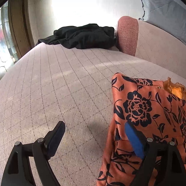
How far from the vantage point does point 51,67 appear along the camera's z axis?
25.2 cm

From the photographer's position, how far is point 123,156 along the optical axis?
9.6cm

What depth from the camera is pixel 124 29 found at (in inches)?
13.25

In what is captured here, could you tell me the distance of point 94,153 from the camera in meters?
0.110

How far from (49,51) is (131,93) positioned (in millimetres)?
374

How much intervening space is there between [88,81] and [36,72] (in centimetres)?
17.9

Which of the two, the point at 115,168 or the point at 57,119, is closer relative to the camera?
the point at 115,168

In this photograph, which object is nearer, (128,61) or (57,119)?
(57,119)

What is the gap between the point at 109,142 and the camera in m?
0.116

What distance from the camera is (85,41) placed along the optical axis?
30.5 cm

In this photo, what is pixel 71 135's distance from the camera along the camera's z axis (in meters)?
0.127

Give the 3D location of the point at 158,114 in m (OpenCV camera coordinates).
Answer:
(0.134, 0.041, 0.137)

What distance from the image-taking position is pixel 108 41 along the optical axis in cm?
31.5

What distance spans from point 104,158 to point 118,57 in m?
0.334

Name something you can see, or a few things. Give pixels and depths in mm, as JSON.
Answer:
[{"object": "sofa seat", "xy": [51, 93], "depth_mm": 183}]

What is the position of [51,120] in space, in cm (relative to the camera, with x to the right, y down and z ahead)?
(-7.6, 4.9, 14.1)

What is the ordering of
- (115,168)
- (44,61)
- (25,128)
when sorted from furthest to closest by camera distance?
(44,61) > (25,128) > (115,168)

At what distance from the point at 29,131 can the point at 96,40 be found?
364 mm
